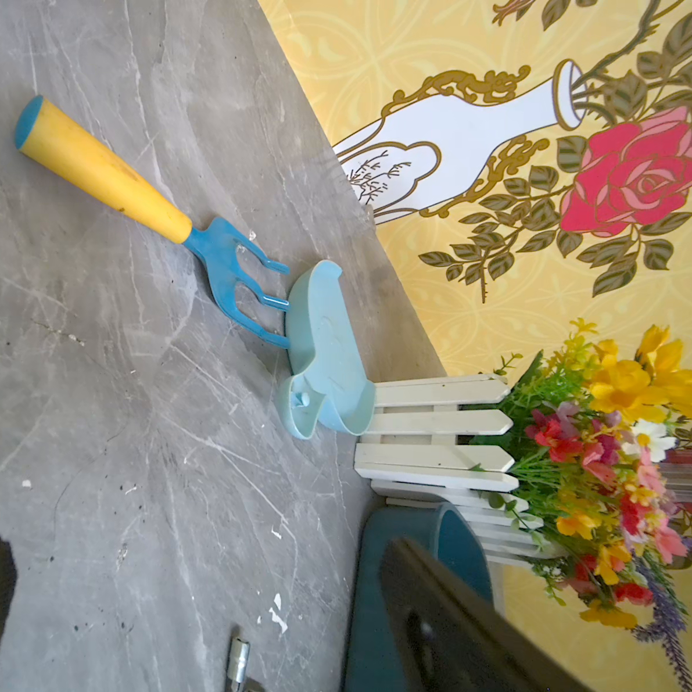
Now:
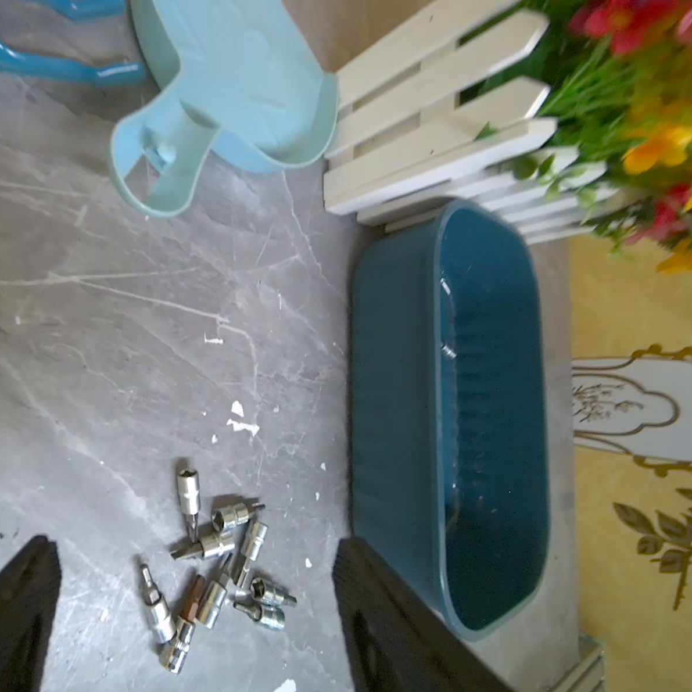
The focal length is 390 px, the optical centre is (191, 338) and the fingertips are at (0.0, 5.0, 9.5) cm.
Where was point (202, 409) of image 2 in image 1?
[258, 587]
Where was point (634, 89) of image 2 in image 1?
[560, 482]
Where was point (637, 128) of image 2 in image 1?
[563, 505]
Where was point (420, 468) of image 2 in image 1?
out of view
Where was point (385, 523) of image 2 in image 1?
out of view
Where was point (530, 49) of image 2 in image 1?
[502, 432]
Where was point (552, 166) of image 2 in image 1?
[514, 507]
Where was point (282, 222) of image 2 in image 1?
[329, 465]
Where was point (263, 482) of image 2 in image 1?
[279, 684]
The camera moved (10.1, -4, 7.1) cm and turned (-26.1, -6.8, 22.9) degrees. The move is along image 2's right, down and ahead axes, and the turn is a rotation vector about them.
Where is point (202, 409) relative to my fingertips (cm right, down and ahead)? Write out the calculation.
In image 1: (258, 587)
Lens distortion: small
Corrected for the turn = (258, 587) rotated by (26.1, 6.8, -22.9) degrees = (343, 343)
Disparity in x = 343 − 202 = 141 px
Pixels from centre = 343 − 191 = 152 px
Depth = (focal length × move right − pixels from centre × move ahead) ÷ disparity = (390 × 10.1 − 152 × 7.1) ÷ 141 = (3939 − 1079.2) ÷ 141 = 2859.8 ÷ 141 = 20.3 cm
Right of the camera ≈ 0.6 cm
Down from the camera ≈ 3.4 cm
Offset = (right, down, depth) − fingertips = (0.6, 3.4, 20.3) − (0.0, 5.0, 9.5) = (0.6, -1.6, 10.8) cm
Between the fingers? no
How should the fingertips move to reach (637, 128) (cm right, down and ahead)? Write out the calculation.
In image 1: (563, 505)
Lens distortion: small, but non-square pixels can throw off triangulation
Estimated depth ≈ 18.0 cm
Right of the camera ≈ 20.7 cm
Down from the camera ≈ -9.2 cm
Offset = (right, down, depth) − fingertips = (20.7, -9.2, 18.0) − (0.0, 5.0, 9.5) = (20.7, -14.2, 8.5) cm
Between the fingers? no
